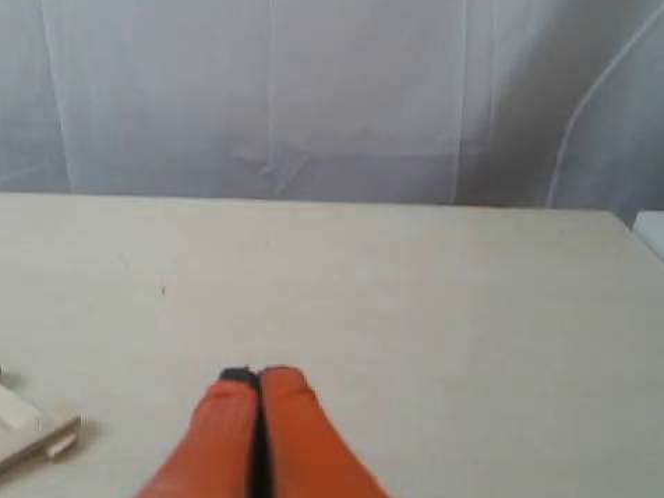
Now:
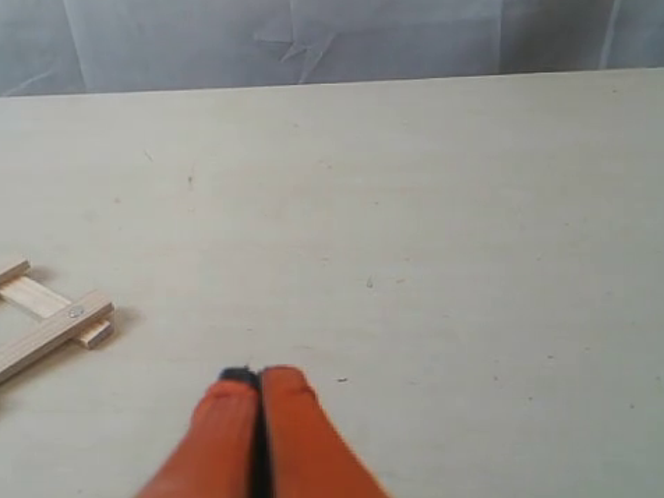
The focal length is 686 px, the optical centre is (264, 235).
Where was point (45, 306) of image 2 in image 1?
[14, 415]
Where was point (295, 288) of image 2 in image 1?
hidden
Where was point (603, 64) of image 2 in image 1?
[549, 205]
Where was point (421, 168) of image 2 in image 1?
[380, 295]
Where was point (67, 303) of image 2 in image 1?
[36, 413]
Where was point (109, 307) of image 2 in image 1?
[76, 420]
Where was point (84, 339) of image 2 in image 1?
[50, 452]
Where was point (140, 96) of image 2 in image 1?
[121, 202]
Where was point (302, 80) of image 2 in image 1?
[274, 194]
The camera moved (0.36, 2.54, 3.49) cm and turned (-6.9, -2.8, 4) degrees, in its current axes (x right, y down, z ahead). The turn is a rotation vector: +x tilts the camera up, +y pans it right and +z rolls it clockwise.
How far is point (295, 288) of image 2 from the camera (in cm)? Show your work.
Match in image 1: hidden, so can't triangulate
Depth ≈ 41.6 cm
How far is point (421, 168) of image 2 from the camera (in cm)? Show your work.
Match in image 1: (380, 295)
Lens distortion: small
Without the rotation = (380, 295) rotated by (6.9, 2.8, -4) degrees = (416, 203)
Parallax in y = 203 − 168 = 35 px
Pixels from centre = 203 − 235 = -32 px
Depth = (focal length × move down − pixels from centre × move ahead) ÷ parallax = (686 × 2.54 − (-32) × 3.49) ÷ 35 = (1742.44 − (-111.68)) ÷ 35 = 1854.12 ÷ 35 = 53.0 cm
